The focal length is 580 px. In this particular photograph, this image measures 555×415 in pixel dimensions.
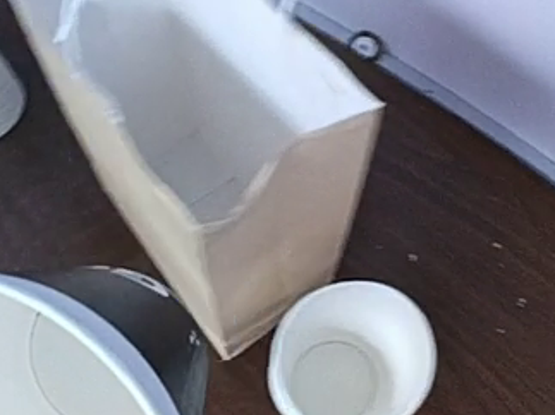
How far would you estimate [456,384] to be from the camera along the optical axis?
473 mm

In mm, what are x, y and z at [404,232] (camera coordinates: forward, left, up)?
(535, -118, -23)

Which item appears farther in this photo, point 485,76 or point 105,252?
point 485,76

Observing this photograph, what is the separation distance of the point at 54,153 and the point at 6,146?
6.0 centimetres

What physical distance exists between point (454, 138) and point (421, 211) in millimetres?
95

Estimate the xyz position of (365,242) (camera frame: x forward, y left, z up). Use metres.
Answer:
(0.530, -0.080, -0.032)

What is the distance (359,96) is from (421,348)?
14.2 centimetres

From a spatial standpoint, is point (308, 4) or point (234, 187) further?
point (308, 4)

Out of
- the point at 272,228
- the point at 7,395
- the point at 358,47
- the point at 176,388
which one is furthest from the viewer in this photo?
the point at 358,47

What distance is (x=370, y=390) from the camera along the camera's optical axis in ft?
1.005

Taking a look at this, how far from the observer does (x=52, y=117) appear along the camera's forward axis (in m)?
0.591

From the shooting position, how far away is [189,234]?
0.247 m

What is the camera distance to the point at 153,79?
17.51 inches

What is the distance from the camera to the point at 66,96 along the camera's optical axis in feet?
1.130

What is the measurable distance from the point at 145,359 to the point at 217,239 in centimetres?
16.7

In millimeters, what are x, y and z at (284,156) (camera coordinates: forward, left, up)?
(252, -3, 22)

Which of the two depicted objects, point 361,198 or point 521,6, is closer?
point 521,6

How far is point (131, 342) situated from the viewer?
0.097m

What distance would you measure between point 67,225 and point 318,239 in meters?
0.279

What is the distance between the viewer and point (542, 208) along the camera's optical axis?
1.792ft

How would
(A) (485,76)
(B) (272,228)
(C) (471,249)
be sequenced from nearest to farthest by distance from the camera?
(B) (272,228), (C) (471,249), (A) (485,76)

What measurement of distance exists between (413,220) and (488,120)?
155 millimetres

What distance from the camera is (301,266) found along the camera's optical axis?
0.395 m
